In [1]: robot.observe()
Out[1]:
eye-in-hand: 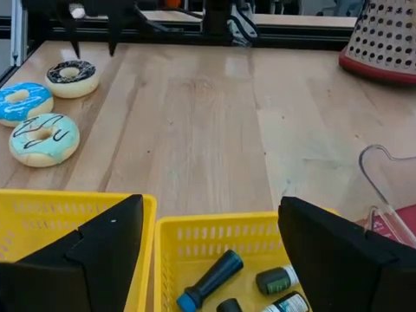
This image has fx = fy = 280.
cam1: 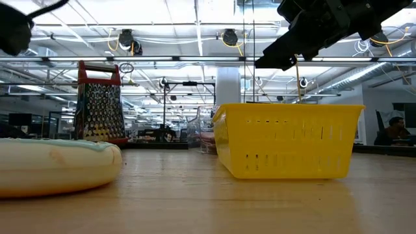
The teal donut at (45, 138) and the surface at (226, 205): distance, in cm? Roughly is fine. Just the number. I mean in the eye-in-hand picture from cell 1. 23
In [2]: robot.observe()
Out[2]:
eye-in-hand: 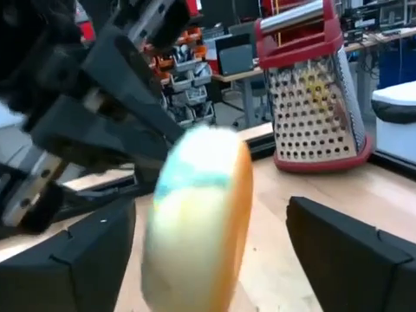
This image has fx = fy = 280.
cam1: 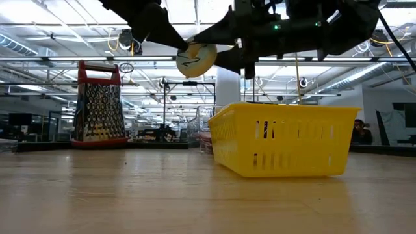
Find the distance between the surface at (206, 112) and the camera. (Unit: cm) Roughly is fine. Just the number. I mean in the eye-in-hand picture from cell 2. 223
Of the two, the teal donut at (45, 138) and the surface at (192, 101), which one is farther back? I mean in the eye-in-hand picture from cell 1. surface at (192, 101)
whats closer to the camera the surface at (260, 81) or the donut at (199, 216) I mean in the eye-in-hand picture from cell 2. donut at (199, 216)
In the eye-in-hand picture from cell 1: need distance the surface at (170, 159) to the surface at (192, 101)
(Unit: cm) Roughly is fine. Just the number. 13
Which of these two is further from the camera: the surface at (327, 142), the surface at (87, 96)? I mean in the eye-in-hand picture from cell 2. surface at (327, 142)
